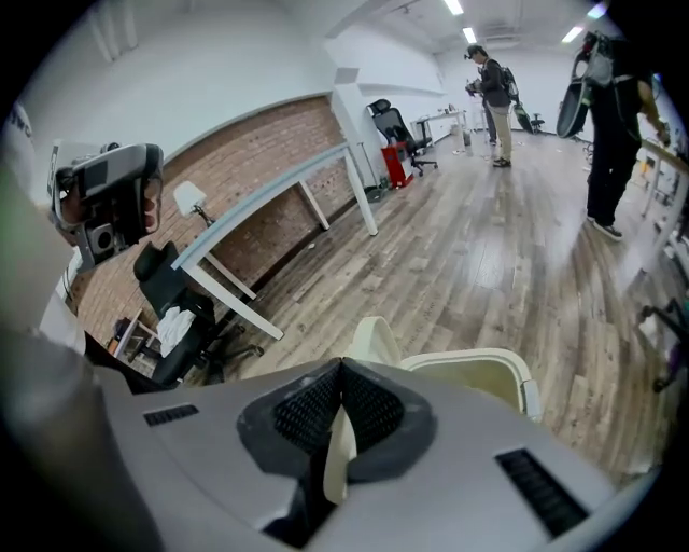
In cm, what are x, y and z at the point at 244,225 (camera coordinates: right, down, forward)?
(-88.5, -49.0, 131.5)

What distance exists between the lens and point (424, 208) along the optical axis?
1.346 metres

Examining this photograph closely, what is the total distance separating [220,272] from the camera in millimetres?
1251

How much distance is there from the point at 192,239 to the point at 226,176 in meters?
0.608

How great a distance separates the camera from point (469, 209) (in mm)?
1079

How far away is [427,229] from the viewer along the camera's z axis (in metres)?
1.140

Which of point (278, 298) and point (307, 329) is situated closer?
point (307, 329)

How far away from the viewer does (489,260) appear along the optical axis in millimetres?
743

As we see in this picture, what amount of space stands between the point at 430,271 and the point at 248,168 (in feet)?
5.487

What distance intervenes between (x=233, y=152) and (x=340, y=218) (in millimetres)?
1328

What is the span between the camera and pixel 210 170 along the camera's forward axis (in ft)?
3.199

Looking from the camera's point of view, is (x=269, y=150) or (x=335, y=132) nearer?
(x=269, y=150)

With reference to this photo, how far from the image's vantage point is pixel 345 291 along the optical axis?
106.9 centimetres

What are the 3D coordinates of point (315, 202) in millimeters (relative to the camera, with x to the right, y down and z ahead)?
(-283, -832, 1637)

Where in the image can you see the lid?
(377, 337)

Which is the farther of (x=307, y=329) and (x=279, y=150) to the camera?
(x=279, y=150)

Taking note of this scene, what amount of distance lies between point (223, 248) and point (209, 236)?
793 millimetres

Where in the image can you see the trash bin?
(506, 372)

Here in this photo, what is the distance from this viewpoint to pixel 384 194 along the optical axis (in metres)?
1.913
